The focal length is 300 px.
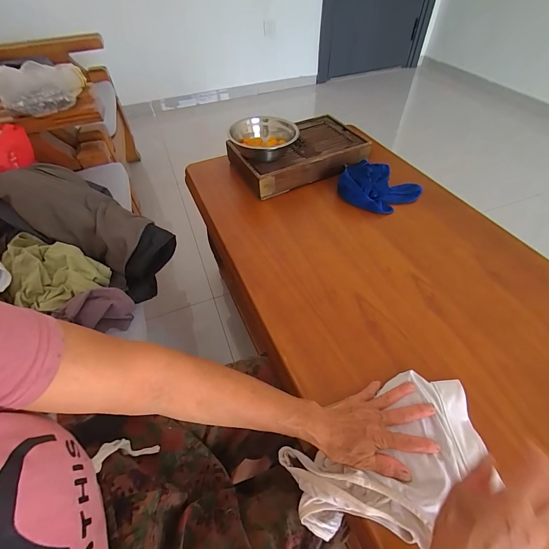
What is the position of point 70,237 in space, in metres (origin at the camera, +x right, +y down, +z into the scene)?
(-0.387, -0.071, 0.563)

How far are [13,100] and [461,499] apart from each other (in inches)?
45.12

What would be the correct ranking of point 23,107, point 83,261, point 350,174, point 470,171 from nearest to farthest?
point 83,261, point 350,174, point 23,107, point 470,171

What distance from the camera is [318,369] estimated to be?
17.77 inches

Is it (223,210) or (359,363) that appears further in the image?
(223,210)

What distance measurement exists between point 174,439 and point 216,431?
6.7 centimetres

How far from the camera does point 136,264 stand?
56.5cm

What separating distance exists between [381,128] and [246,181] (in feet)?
4.993

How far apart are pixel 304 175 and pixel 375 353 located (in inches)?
17.66

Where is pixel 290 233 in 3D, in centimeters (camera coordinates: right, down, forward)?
(3.5, -8.9, 64.5)

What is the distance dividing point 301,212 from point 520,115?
1450 mm

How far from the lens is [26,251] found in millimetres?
539

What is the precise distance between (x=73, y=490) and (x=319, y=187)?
0.695m

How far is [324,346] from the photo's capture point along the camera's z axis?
47.3 cm

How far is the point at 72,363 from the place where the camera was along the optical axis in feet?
0.729

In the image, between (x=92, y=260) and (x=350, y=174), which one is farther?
(x=350, y=174)

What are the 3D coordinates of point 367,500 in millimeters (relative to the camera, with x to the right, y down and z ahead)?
(108, 262, 343)

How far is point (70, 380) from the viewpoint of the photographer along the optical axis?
0.219 m

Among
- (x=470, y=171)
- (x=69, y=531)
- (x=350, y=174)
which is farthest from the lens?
(x=470, y=171)

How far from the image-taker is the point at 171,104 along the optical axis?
6.904 ft

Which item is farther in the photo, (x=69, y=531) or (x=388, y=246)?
(x=388, y=246)

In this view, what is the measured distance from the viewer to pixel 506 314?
19.15 inches

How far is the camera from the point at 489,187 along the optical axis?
1.638 m
